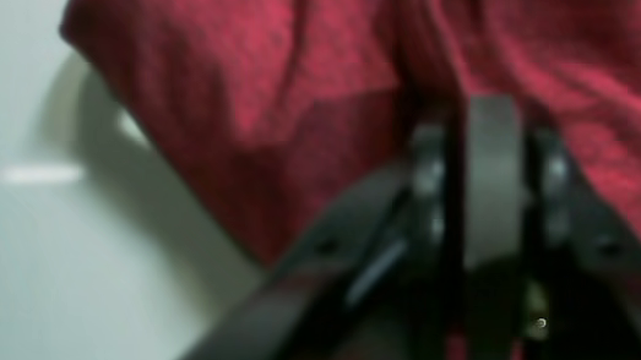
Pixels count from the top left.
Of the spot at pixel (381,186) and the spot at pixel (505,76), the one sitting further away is the spot at pixel (505,76).
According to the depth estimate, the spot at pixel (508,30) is 133 mm from the camera.
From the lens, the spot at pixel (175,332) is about 157 mm away.
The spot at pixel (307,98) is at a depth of 129 mm.
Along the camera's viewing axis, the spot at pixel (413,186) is 99 mm out.
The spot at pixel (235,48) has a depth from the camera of 129 mm.
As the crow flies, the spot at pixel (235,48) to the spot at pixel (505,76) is 53 mm.
